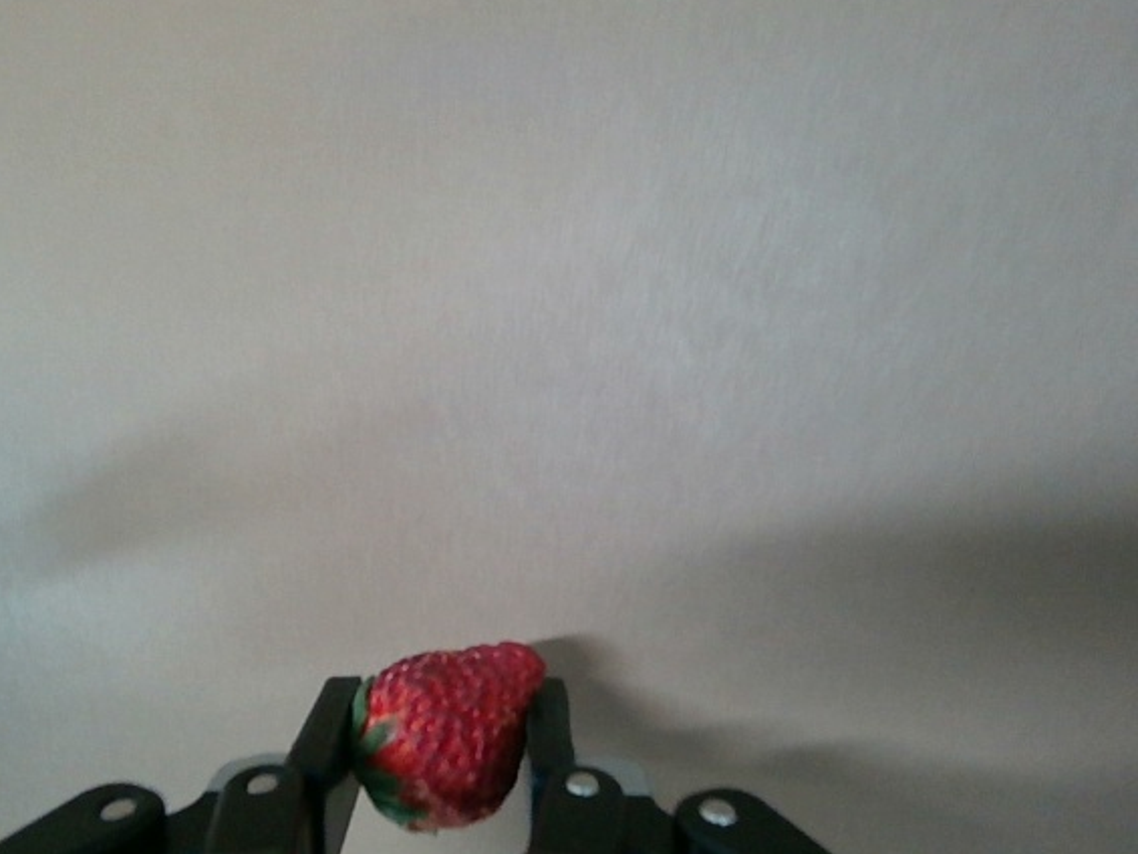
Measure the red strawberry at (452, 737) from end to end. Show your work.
True span ≈ 3.0 cm
Edge pixels: (441, 650), (464, 824)
Span in the image = √((464 − 441)² + (824 − 650)²) = 176 px
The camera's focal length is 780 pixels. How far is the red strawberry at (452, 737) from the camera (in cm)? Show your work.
Distance from the camera = focal length × true span ÷ span in the image = 780 × 3.0 ÷ 176 = 13.3 cm
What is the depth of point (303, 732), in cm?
13.6
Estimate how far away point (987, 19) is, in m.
0.131
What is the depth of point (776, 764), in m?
0.150
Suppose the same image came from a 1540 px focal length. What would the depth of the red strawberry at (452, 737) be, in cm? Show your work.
Distance from the camera = focal length × true span ÷ span in the image = 1540 × 3.0 ÷ 176 = 26.2 cm
